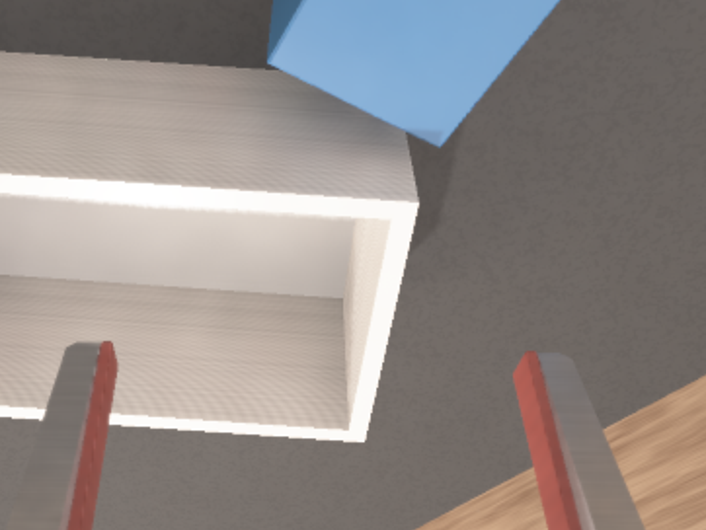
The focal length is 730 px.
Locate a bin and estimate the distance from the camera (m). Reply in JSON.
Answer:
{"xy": [127, 269], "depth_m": 0.246}

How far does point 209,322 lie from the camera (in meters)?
0.242

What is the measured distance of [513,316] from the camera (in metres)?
0.273

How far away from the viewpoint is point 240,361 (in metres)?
0.232

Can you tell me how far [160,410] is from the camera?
0.704 ft

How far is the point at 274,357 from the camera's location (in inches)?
9.26

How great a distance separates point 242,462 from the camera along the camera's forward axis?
33.1cm

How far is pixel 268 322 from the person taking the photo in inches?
9.69
